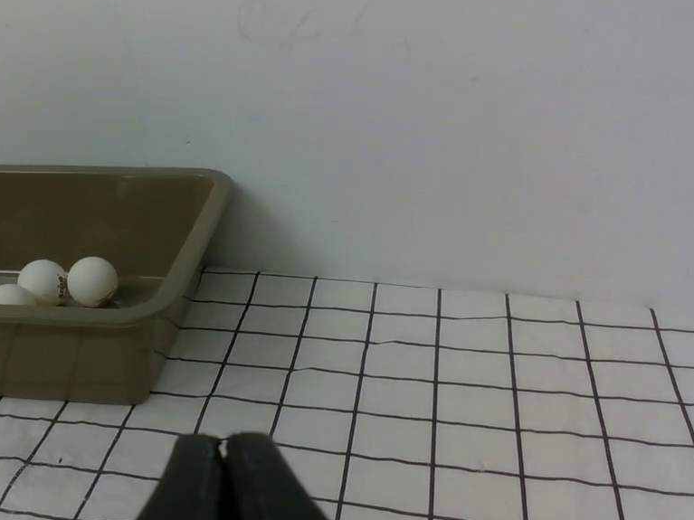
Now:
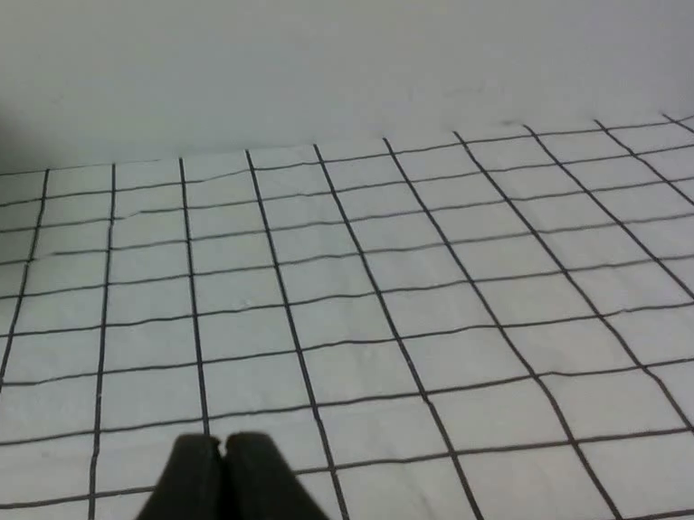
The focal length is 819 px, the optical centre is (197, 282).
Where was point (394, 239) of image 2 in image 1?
[643, 429]
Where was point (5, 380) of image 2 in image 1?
hidden
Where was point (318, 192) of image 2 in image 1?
[573, 357]
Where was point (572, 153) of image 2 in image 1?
out of view
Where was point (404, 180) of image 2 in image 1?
[665, 363]
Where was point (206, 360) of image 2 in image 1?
[437, 515]
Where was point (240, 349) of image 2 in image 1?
[470, 513]
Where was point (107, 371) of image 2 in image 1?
[346, 501]
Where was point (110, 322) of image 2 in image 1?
[355, 452]
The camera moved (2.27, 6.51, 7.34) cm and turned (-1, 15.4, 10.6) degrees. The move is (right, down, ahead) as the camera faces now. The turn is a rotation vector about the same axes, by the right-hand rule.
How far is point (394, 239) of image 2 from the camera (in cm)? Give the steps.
Same point in image 1: (643, 429)
Lens distortion: small
Without the rotation = (643, 429) rotated by (1, -15.4, -10.6) degrees = (405, 343)
Parallax in y = 343 - 239 = 104 px
Pixels from centre = 343 - 282 = 61 px
Depth = (focal length * move down - pixels from centre * move ahead) / parallax = (819 * 6.51 - 61 * 7.34) / 104 = (5331.69 - 447.74) / 104 = 4883.95 / 104 = 47.0 cm
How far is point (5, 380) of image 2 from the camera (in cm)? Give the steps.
Same point in image 1: hidden, so can't triangulate
Depth by eye ~ 39.4 cm
